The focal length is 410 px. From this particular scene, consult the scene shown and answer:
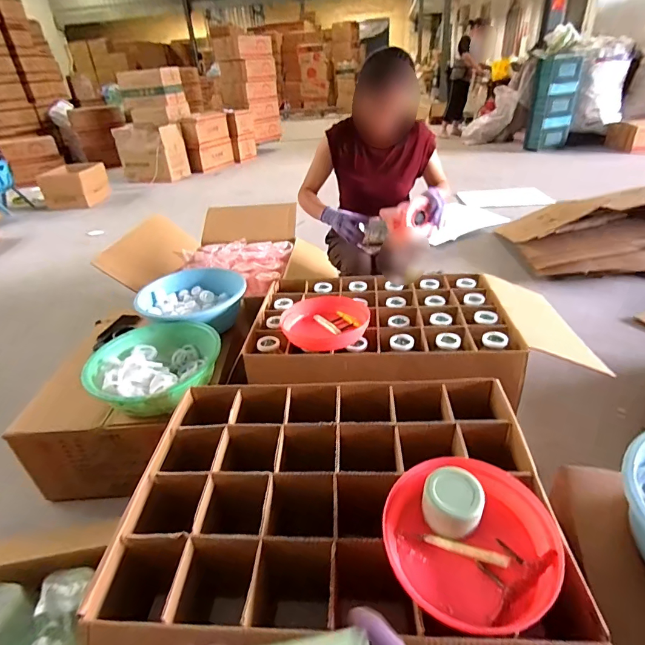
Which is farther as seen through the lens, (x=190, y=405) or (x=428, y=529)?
(x=190, y=405)

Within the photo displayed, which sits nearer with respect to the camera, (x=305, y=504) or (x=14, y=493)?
(x=305, y=504)

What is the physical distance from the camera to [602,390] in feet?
4.608

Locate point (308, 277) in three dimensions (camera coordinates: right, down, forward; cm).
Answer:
(-5.5, -17.5, 157.0)

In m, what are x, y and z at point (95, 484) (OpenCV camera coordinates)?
(-0.571, 0.406, 1.020)

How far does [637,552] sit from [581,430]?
0.782 m

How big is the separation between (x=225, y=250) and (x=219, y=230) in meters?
0.249

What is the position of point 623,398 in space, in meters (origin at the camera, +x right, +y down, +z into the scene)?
(1.029, 0.260, 1.387)

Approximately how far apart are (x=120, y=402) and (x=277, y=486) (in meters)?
0.470

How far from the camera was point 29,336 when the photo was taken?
71.66 inches

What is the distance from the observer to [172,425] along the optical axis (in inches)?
32.47

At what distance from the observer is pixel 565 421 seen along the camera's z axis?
142.5 cm

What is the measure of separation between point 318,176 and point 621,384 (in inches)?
51.50

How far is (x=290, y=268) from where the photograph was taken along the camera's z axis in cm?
173.0

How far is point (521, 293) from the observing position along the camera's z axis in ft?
4.034

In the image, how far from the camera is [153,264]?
5.659 feet

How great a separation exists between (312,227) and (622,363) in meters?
1.799

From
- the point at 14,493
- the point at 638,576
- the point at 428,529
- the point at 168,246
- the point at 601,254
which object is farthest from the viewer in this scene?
the point at 601,254

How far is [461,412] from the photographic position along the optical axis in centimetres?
88.4

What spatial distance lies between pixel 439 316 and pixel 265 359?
1.624ft

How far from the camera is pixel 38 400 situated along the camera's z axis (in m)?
1.098

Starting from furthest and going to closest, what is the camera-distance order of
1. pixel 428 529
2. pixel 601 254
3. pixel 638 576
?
pixel 601 254, pixel 638 576, pixel 428 529

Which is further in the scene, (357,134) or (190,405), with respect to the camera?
(357,134)
